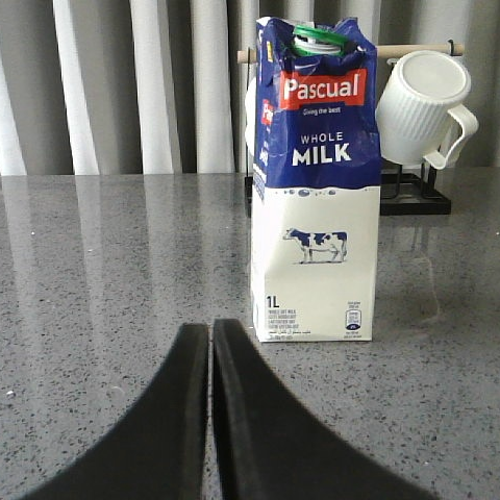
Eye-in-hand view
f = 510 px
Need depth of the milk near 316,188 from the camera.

~0.292 meters

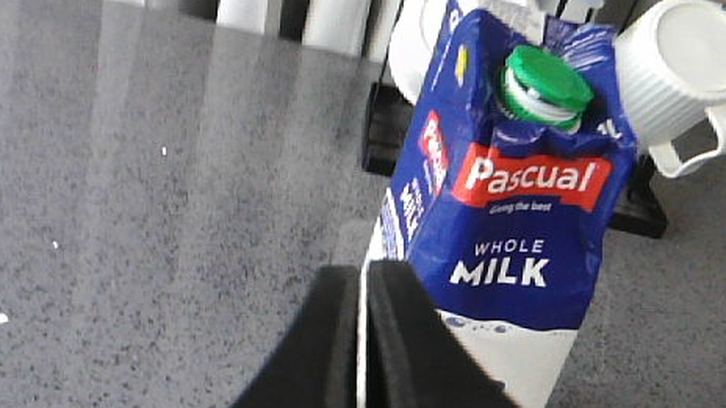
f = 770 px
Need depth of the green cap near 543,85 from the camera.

~0.242 meters

